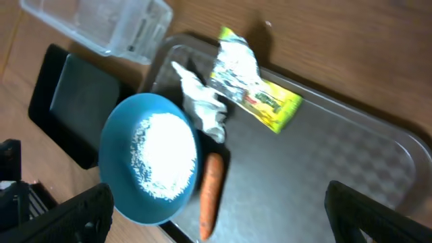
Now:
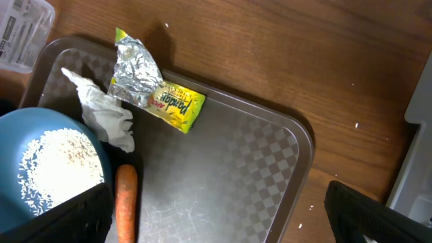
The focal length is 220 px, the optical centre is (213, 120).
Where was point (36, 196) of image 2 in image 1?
[141, 166]
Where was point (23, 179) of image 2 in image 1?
[134, 150]
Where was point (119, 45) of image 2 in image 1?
[222, 42]
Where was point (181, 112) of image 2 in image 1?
[275, 111]
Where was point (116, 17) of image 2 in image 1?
[221, 17]
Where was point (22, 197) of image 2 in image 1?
[132, 164]
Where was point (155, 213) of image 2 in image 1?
[235, 204]
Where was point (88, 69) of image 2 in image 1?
[192, 64]
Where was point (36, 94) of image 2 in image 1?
[150, 82]
